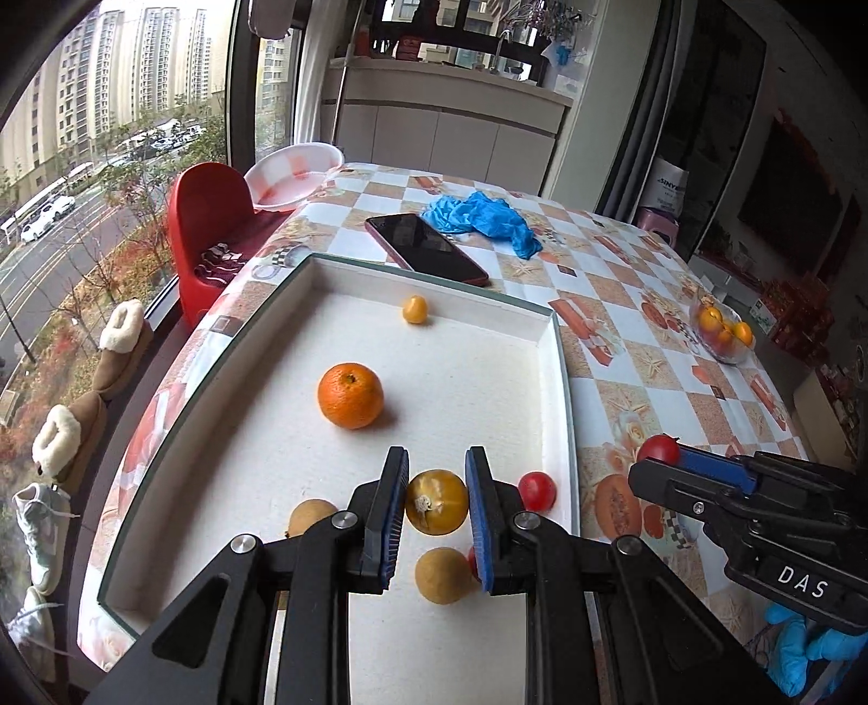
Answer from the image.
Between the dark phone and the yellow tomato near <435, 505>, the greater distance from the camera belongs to the dark phone.
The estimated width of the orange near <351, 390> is 4 centimeters.
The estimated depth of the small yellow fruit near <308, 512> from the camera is 13 centimeters.
